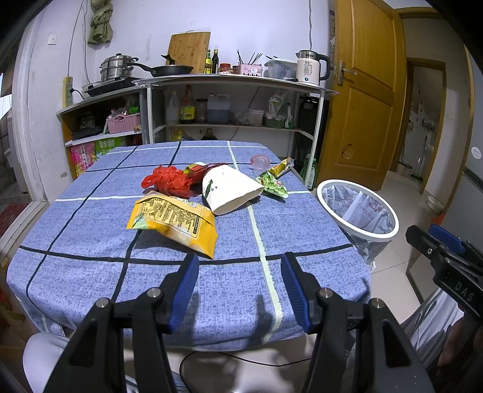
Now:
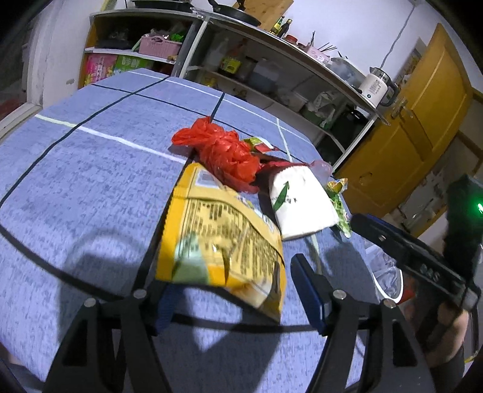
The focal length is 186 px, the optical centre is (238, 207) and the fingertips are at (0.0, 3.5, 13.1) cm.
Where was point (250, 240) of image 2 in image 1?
[171, 210]
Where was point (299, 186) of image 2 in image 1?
[219, 178]
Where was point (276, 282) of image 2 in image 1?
[194, 228]
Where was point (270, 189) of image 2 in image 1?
[202, 189]
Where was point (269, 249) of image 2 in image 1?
[189, 214]
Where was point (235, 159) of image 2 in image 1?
[171, 180]
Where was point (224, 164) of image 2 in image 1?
[167, 186]
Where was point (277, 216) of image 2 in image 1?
[207, 201]
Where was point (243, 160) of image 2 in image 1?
[174, 178]
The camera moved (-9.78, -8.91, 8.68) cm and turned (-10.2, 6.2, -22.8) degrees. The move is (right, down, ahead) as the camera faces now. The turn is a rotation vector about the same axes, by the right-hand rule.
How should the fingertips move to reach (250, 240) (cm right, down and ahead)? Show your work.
Match in image 1: (171, 210)
Lens distortion: small
With the camera's turn undone = (171, 210) rotated by (10.2, -6.2, 22.8) degrees = (157, 144)
Shift in y = 144 - 240 = -96 px
Pixels from centre = 144 - 207 = -63 px
Depth = (focal length × move down - pixels from centre × move ahead) / shift = (186 × (-8.91) - (-63) × 8.68) / (-96) = (-1657.26 - (-546.84)) / (-96) = -1110.42 / (-96) = 11.6 cm
Right of the camera = (x - centre x) × depth / focal length = (250 - 238) × 11.6 / 186 = 0.7 cm
Down from the camera = (y - centre y) × depth / focal length = (240 - 207) × 11.6 / 186 = 2.1 cm
From the fingertips = (right, down, depth) - fingertips = (0.7, 2.1, 11.6) - (0.0, 3.5, 13.1) = (0.7, -1.4, -1.5) cm
Between the fingers? maybe
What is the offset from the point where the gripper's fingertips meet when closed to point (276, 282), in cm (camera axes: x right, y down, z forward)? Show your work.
Match in image 1: (194, 228)
Lens distortion: small
With the camera's turn undone = (194, 228) rotated by (10.2, -6.2, 22.8) degrees = (174, 172)
Shift in y = 172 - 282 = -110 px
Pixels from centre = 172 - 207 = -35 px
Depth = (focal length × move down - pixels from centre × move ahead) / shift = (186 × (-8.91) - (-35) × 8.68) / (-110) = (-1657.26 - (-303.8)) / (-110) = -1353.46 / (-110) = 12.3 cm
Right of the camera ≈ 2.7 cm
Down from the camera ≈ 5.4 cm
From the fingertips = (right, down, depth) - fingertips = (2.7, 5.4, 12.3) - (0.0, 3.5, 13.1) = (2.7, 1.9, -0.8) cm
Between the fingers? maybe
